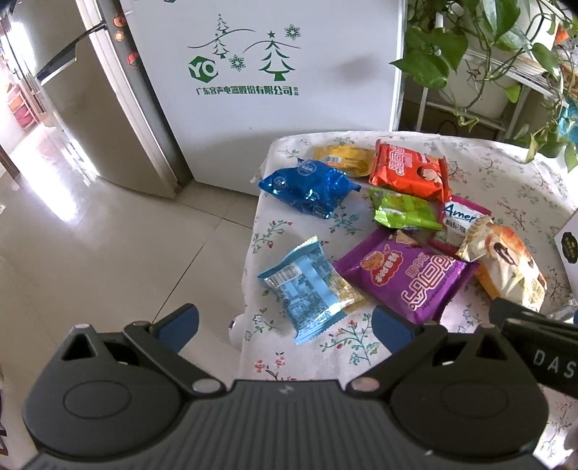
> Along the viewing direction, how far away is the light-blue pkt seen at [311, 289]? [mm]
I'd estimate 227 mm.
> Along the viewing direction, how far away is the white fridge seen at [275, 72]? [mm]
I'd estimate 367 mm.
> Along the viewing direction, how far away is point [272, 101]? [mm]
I'd estimate 421 mm.
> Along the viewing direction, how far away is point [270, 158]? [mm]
I'd estimate 378 mm.
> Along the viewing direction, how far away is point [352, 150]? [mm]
I'd estimate 339 mm.
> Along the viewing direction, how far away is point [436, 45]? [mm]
I'd estimate 247 mm.
